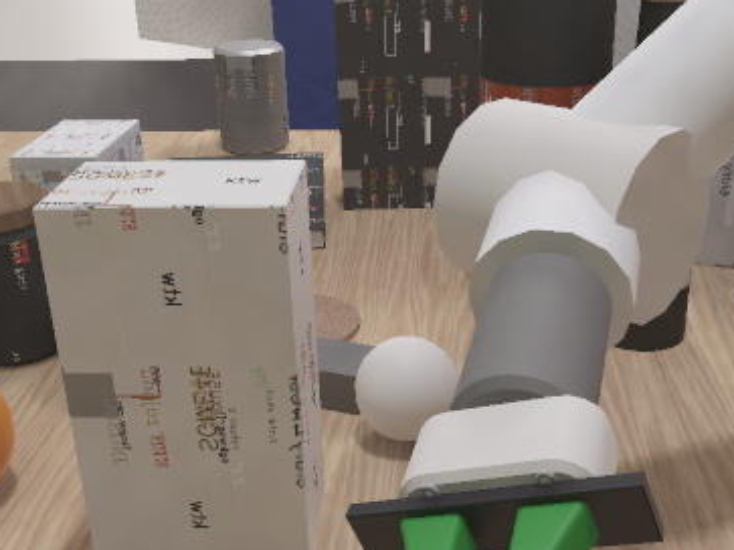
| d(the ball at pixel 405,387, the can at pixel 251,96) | 60.7 cm |
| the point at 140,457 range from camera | 44.1 cm |
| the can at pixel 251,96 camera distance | 106.0 cm |
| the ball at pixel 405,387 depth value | 52.1 cm |
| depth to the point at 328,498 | 50.6 cm |
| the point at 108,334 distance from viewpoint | 41.9 cm |
